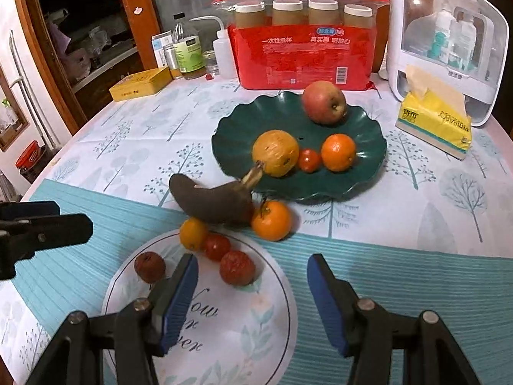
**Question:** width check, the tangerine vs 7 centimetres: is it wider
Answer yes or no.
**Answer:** No.

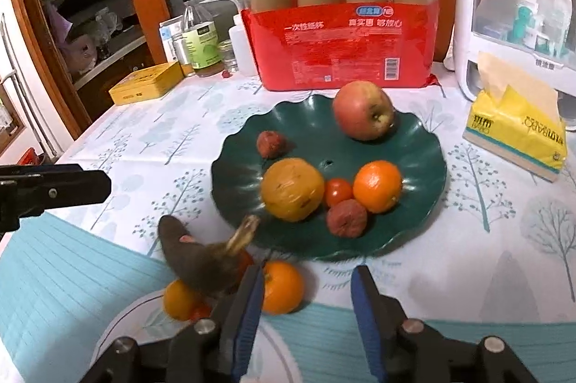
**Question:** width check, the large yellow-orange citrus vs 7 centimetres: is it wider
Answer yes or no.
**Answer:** No.

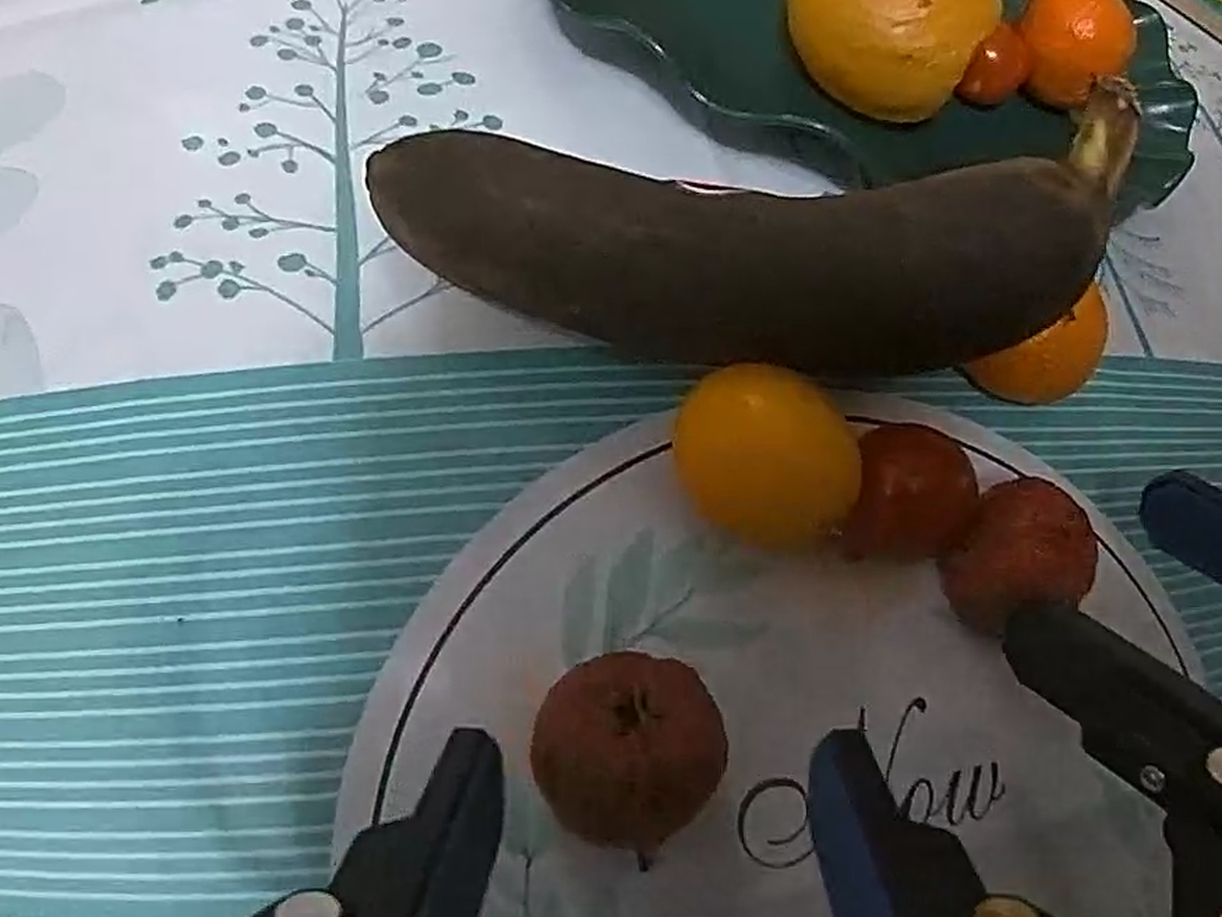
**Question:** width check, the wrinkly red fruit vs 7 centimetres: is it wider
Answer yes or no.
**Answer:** No.

